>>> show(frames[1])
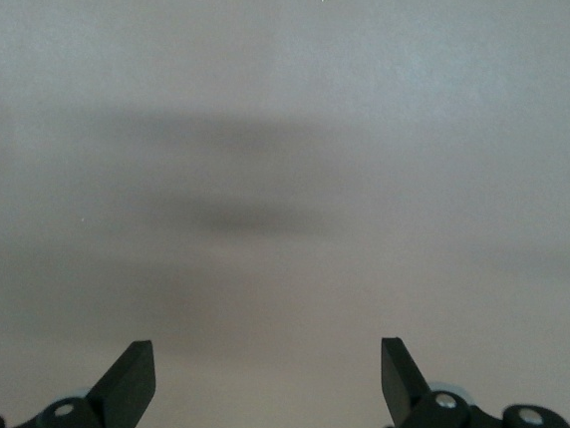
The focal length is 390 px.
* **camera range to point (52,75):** 40.7 centimetres
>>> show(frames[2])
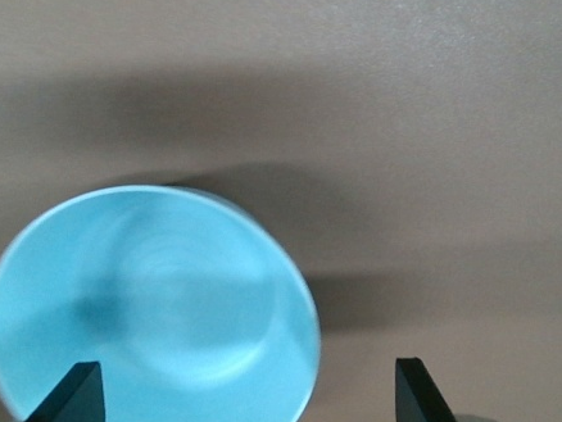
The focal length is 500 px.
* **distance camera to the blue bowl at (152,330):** 22.2 centimetres
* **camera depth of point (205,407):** 21.7 centimetres
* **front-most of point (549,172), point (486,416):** point (549,172)
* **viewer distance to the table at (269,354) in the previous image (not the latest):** 47.0 centimetres
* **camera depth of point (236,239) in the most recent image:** 20.8 centimetres
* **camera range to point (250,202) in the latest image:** 20.6 centimetres
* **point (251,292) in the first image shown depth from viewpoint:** 45.0 centimetres
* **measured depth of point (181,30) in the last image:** 18.7 centimetres
